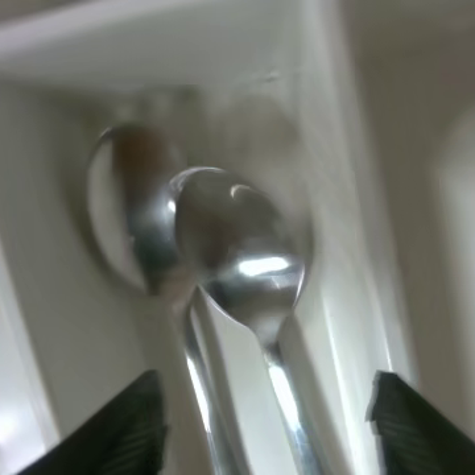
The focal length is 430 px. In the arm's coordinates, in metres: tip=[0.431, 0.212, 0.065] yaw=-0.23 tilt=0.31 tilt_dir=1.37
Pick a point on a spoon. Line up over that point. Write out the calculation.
Spoon: pixel (242, 257)
Spot straight below the gripper: (268, 312)
Offset right in the picture ≈ -0.009 m
Offset up in the picture ≈ 0.021 m
Picture right, in the arm's axes = (cos(yaw), sin(yaw)) = (cos(-0.23), sin(-0.23)) = (0.974, -0.228)
Picture up, in the arm's axes = (-sin(yaw), cos(yaw)) = (0.228, 0.974)
Move = offset right × picture right + offset up × picture up = -0.009 × (0.974, -0.228) + 0.021 × (0.228, 0.974) = (-0.004, 0.023) m
New position = tip + move = (0.431, 0.212) + (-0.004, 0.023) = (0.427, 0.235) m
Length of the move = √((-0.004)² + 0.023²) = 0.023 m
Lined up already (within 0.02 m)? 0.023 ≥ 0.02, so no
